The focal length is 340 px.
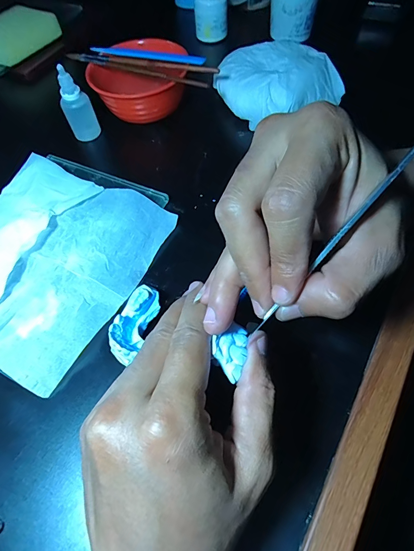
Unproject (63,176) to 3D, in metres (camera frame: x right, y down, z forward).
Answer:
(-0.140, -0.096, 0.329)

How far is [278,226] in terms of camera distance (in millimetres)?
138

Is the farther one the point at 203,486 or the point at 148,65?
the point at 148,65

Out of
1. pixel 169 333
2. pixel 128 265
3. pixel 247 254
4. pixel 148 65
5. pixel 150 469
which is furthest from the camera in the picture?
pixel 148 65

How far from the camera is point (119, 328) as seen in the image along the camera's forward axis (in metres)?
0.239

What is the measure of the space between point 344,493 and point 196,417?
0.414ft

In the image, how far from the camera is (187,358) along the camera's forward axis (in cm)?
15.2

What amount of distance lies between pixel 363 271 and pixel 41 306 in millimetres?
231

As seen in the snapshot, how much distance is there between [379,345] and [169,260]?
0.575ft

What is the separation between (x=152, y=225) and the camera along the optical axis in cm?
30.8

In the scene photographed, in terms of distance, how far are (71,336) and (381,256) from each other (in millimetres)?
210

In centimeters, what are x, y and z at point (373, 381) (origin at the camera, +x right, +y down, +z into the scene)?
(11.2, 7.2, 22.8)

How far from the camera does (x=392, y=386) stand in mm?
226

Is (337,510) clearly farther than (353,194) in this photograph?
Yes

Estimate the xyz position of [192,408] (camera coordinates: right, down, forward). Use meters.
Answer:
(-0.006, 0.054, 0.136)

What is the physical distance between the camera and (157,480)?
0.420 ft

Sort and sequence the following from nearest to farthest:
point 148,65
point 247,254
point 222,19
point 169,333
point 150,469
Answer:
point 150,469
point 247,254
point 169,333
point 148,65
point 222,19

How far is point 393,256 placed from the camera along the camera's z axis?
0.151 meters

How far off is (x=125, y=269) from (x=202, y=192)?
11.1 cm

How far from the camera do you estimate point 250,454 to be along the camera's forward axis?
152mm

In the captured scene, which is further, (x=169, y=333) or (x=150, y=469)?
(x=169, y=333)

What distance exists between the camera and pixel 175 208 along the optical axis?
32.4 centimetres

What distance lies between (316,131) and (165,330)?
117 millimetres
